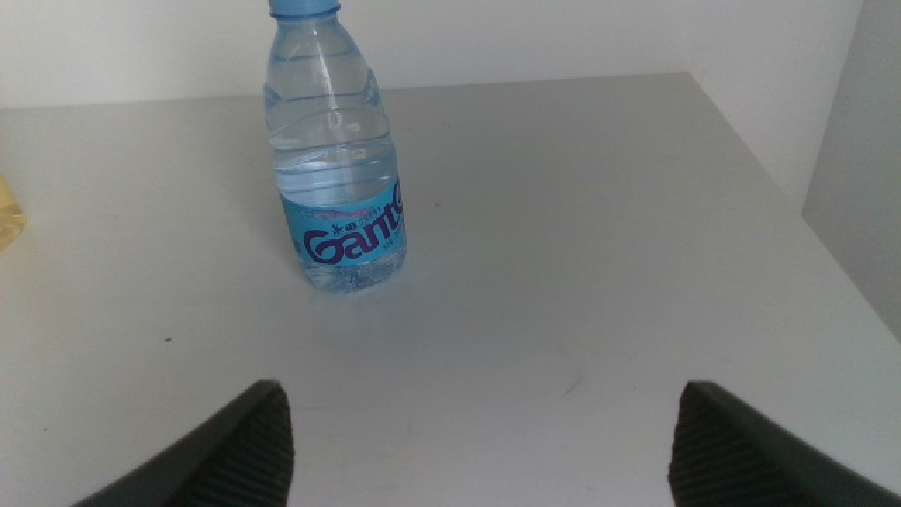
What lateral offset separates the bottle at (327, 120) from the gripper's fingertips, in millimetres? That's 67 millimetres left.
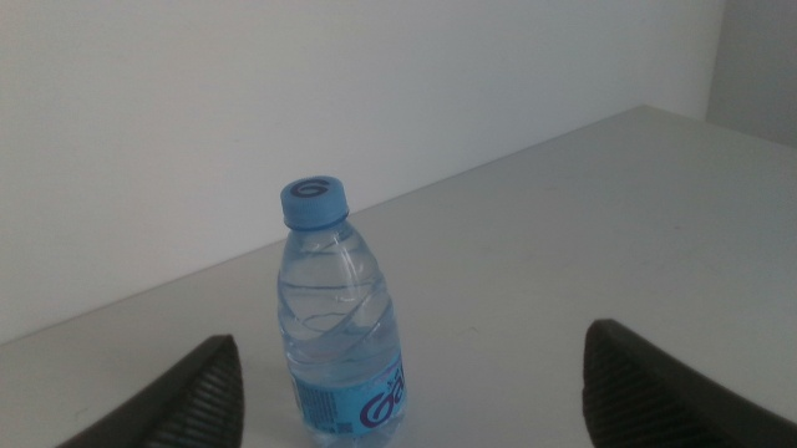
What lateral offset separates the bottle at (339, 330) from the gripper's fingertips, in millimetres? That's 36 millimetres left.
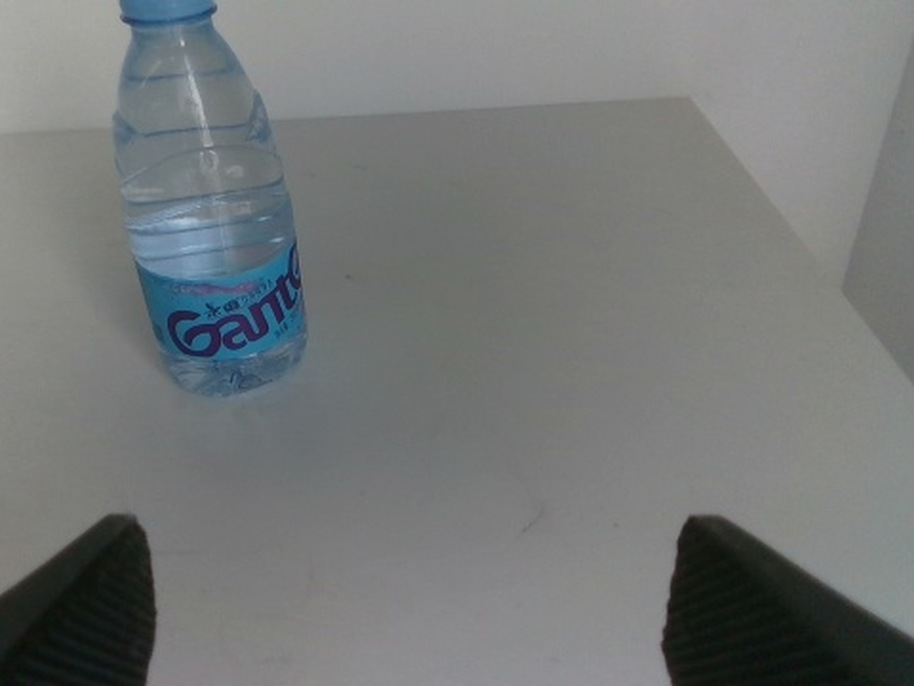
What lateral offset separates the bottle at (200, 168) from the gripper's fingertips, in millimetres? That's 67 millimetres left.
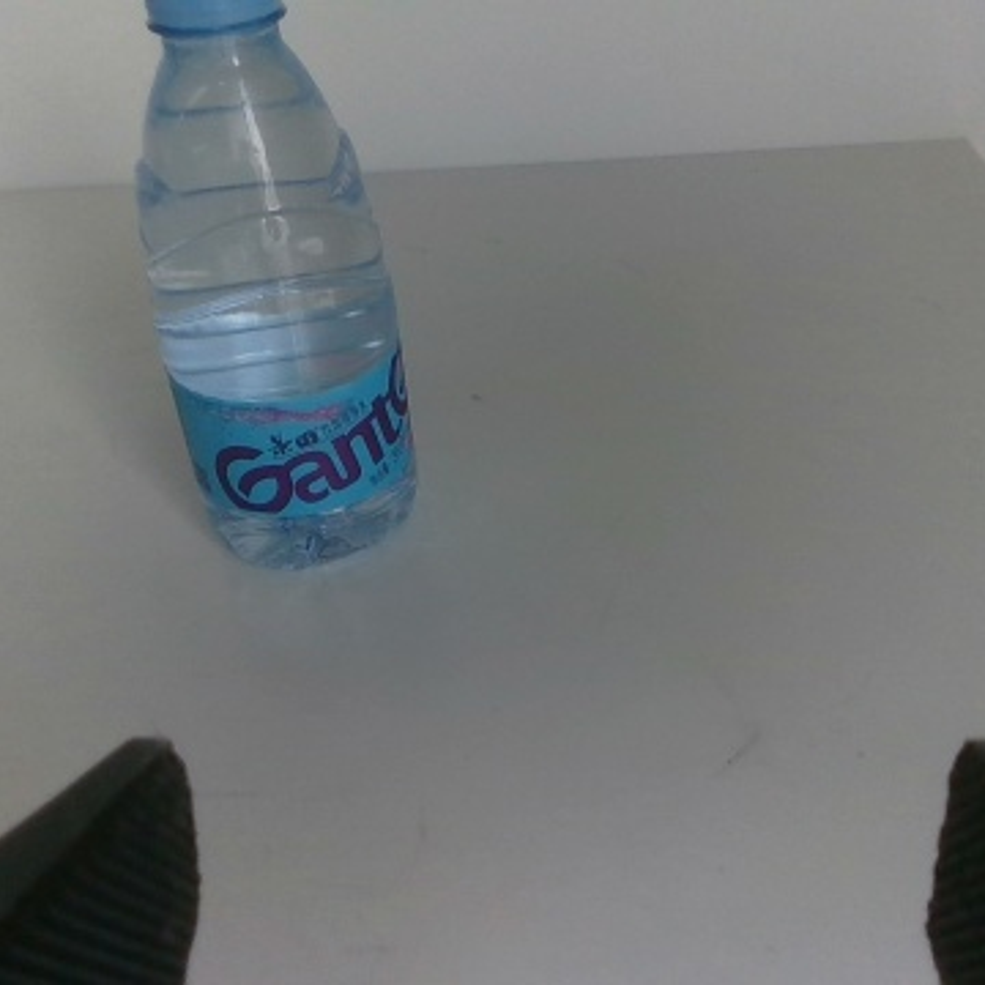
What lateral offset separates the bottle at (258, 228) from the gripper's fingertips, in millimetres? That's 69 millimetres left.
